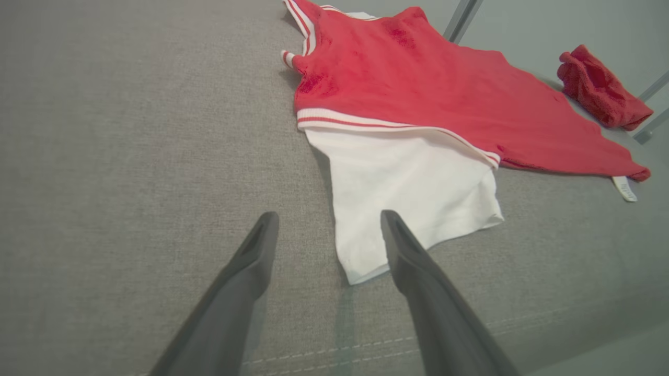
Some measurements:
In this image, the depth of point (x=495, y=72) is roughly fourteen inches.
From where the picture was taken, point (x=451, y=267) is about six inches away.
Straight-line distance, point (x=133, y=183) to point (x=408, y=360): seven inches.
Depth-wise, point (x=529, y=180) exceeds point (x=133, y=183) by four inches.
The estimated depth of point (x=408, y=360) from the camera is five inches.
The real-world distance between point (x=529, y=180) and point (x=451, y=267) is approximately five inches.
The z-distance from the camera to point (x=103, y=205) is five inches.
